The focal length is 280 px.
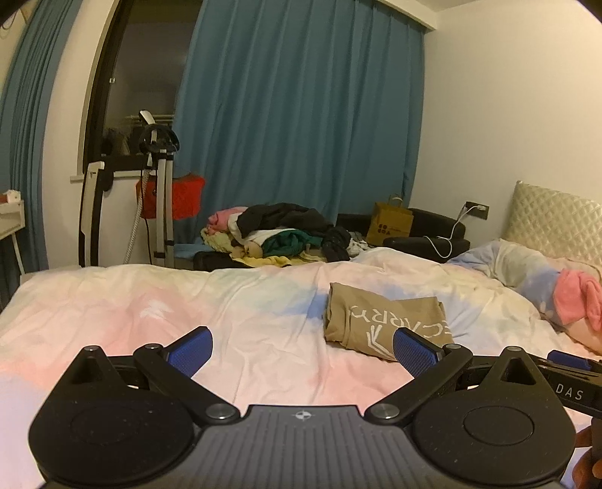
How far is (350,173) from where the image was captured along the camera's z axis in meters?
1.873

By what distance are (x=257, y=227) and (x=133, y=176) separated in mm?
888

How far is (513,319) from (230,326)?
693 mm

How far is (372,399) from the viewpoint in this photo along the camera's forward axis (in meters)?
0.349

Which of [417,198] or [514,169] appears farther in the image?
[417,198]

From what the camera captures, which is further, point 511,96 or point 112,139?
point 112,139

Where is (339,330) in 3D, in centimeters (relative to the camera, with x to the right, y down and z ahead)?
(6.0, 12.1, 46.0)

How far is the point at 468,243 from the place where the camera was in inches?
60.62

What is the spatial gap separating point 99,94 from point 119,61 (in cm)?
27.4

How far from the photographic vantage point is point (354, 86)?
1.648 metres

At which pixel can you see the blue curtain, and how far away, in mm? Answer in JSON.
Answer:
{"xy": [301, 113], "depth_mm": 1626}

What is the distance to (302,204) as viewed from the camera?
1.824 metres

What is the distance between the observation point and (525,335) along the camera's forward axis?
0.503 meters

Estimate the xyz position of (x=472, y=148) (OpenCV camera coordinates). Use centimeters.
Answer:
(111.8, -73.6, 149.1)

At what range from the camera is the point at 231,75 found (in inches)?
54.96

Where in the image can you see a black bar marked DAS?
(570, 391)

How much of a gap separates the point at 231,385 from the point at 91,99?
1.978 meters

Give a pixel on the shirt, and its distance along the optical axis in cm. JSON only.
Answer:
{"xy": [380, 322], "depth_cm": 46.6}

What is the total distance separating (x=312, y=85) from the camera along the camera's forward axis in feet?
5.181
